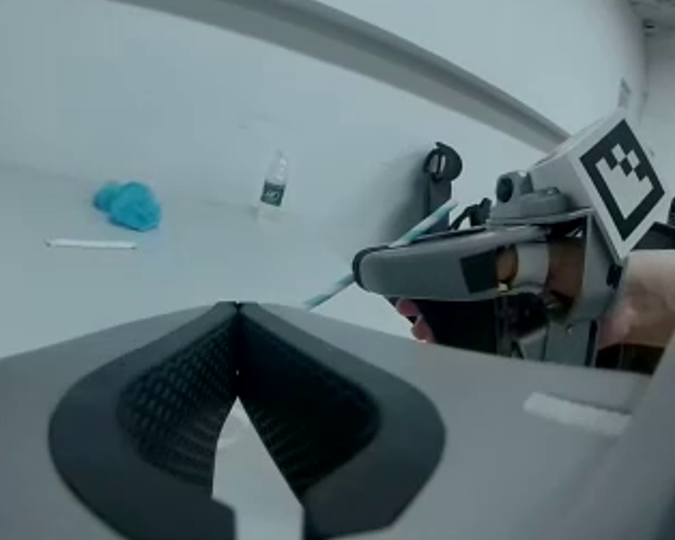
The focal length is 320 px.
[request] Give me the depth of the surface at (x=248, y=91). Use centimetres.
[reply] 95.6 cm
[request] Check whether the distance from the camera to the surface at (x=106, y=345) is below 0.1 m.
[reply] yes
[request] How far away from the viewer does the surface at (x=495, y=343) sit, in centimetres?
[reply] 24.4 cm
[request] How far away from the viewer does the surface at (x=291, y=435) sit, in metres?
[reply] 0.097 m
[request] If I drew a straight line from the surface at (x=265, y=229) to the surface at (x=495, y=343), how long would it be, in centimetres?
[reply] 76.1 cm
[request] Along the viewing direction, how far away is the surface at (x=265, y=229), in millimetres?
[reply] 918 mm
